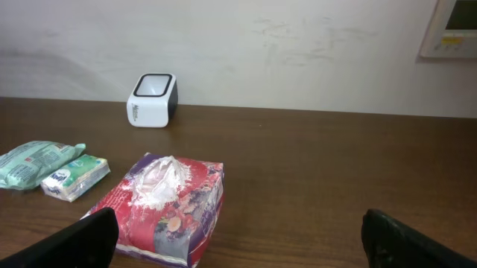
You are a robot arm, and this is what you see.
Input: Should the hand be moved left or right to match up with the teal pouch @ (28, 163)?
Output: Left.
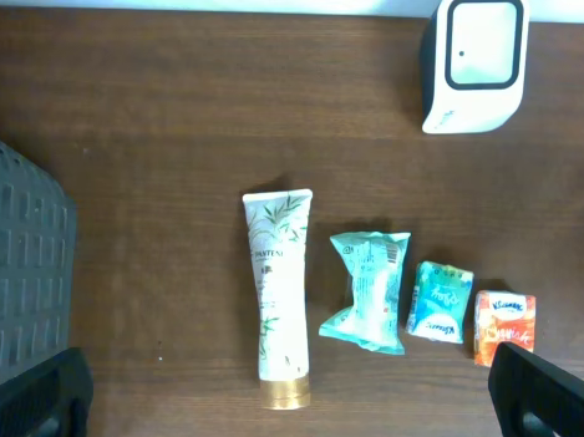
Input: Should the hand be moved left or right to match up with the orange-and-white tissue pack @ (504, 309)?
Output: Right.
